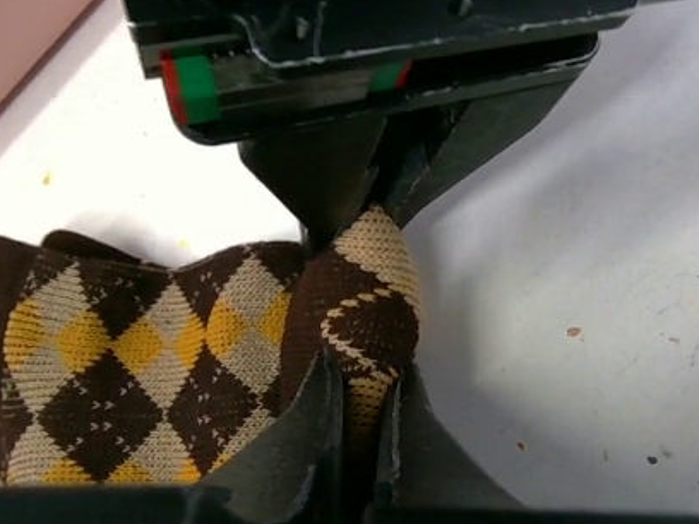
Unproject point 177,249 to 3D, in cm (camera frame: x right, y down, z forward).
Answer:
(-5.0, -0.4, 20.1)

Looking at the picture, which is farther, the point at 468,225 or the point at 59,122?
the point at 59,122

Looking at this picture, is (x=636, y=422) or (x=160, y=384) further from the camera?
(x=160, y=384)

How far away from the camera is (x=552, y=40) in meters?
0.093

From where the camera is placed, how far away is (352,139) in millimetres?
101

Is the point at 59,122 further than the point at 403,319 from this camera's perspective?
Yes

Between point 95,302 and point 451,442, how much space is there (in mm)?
117

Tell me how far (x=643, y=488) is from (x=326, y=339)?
0.071 m

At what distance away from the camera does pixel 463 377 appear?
153mm

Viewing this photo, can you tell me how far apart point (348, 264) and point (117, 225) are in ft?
0.350

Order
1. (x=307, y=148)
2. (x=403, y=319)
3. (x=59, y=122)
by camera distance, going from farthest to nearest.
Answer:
1. (x=59, y=122)
2. (x=403, y=319)
3. (x=307, y=148)

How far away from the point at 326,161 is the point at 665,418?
0.088 m

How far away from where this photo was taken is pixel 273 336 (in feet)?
0.529

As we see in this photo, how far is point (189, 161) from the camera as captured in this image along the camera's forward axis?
0.212 meters

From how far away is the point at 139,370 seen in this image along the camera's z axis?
175mm

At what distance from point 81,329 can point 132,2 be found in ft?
0.399

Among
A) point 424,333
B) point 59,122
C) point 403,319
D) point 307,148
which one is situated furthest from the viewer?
point 59,122

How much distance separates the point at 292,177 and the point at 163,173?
0.386 feet

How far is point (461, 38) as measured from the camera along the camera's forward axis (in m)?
0.080

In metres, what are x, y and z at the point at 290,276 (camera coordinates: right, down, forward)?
(-0.014, 0.004, 0.163)

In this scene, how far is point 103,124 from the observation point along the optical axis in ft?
0.766

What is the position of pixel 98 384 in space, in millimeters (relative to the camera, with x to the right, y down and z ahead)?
(-64, 31, 174)

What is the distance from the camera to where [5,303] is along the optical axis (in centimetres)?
17.9
